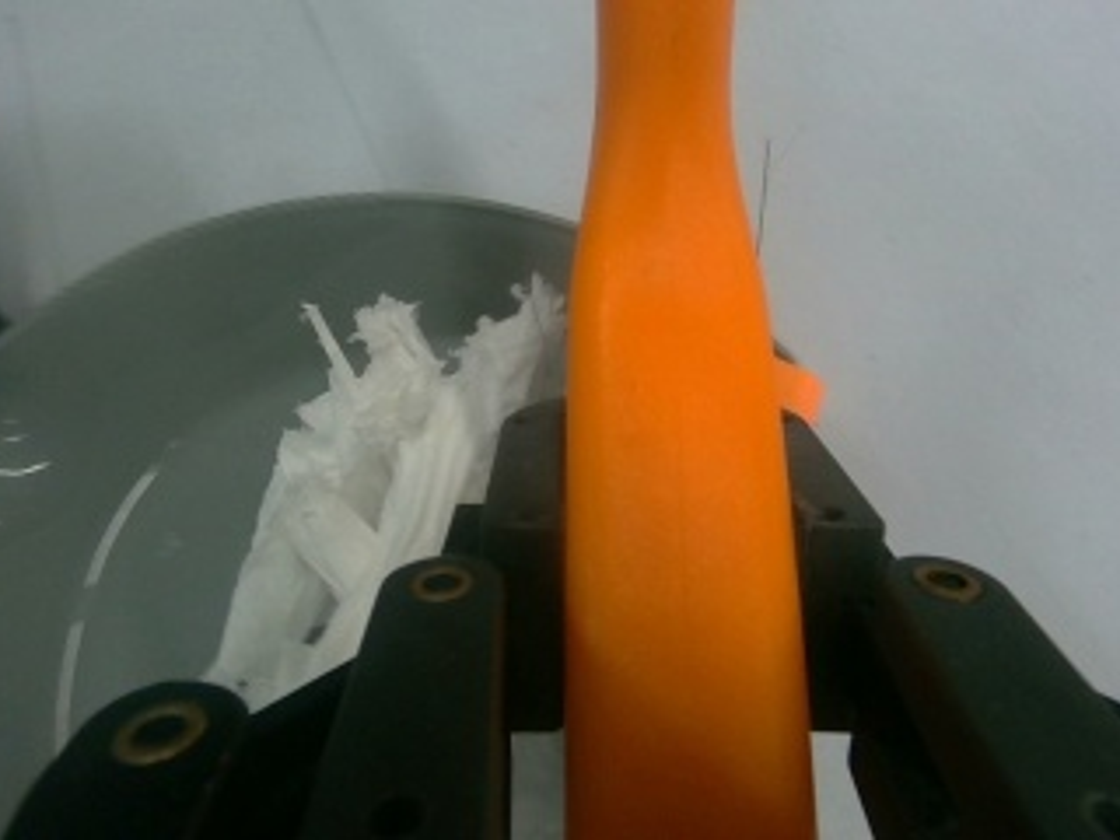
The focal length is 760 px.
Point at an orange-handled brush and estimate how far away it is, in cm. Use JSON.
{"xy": [687, 687], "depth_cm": 6.8}
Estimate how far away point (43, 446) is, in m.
0.167
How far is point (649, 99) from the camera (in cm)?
9.2
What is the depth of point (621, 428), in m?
0.078
